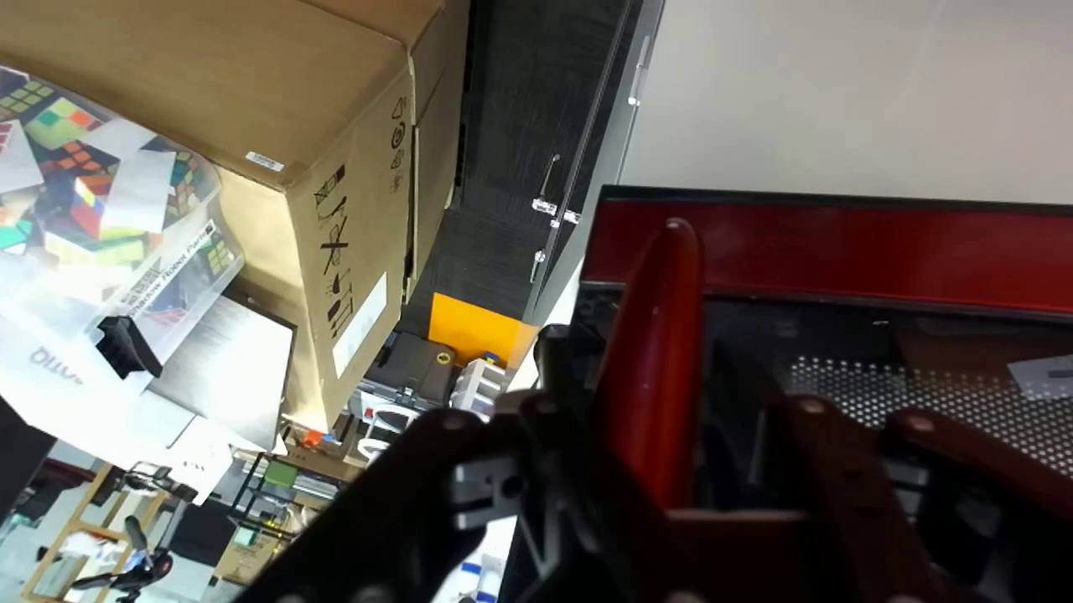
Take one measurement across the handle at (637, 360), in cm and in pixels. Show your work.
True span ≈ 2.5 cm
Edge pixels: (605, 358), (699, 365)
Span in the image = √((699 − 605)² + (365 − 358)²) = 94 px
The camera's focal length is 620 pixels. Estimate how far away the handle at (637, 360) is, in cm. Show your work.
Depth = focal length × true span ÷ span in the image = 620 × 2.5 ÷ 94 = 16.5 cm
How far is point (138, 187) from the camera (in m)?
0.730
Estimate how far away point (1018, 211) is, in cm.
20.3
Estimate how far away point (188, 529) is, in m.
3.299
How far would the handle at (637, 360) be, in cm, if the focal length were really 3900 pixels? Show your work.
Depth = focal length × true span ÷ span in the image = 3900 × 2.5 ÷ 94 = 103.7 cm
